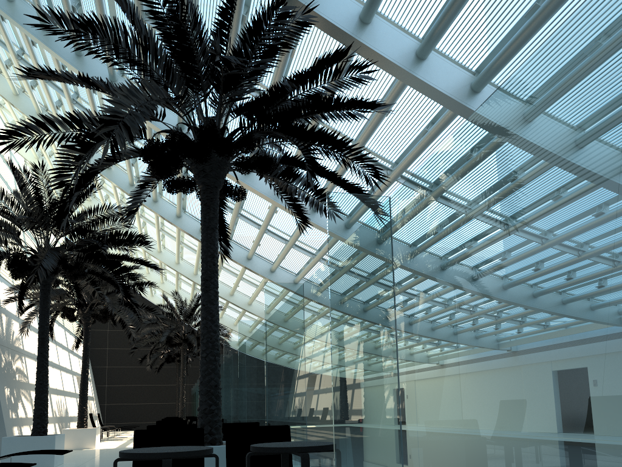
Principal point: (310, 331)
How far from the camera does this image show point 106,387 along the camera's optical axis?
35.0 meters

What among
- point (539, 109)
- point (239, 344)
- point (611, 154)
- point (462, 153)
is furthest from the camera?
point (239, 344)

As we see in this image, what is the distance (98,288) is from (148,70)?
9.15 meters

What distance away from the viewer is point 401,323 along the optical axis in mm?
3836

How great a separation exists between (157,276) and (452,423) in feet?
95.5

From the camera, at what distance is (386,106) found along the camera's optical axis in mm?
6175

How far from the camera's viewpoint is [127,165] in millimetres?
17063

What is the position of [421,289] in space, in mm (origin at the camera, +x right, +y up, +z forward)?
(739, 287, 3531)

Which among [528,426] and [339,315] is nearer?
[528,426]

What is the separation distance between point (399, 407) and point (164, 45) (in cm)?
585

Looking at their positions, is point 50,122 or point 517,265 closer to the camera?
point 517,265

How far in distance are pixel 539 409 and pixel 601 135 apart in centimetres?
116

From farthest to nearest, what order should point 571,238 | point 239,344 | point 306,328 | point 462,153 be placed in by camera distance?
point 239,344, point 306,328, point 462,153, point 571,238

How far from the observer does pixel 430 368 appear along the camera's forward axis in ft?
11.2

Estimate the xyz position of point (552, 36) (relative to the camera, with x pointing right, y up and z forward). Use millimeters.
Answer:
(1062, 1298, 2330)

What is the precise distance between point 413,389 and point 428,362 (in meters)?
0.29

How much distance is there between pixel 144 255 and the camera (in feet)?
87.7

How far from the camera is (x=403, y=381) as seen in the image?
3.79 metres

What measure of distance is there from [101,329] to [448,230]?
116ft

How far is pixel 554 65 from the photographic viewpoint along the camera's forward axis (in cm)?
232

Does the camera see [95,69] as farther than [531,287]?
Yes

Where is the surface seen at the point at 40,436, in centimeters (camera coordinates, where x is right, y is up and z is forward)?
(-557, -216, 1091)

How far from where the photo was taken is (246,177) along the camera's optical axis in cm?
1326
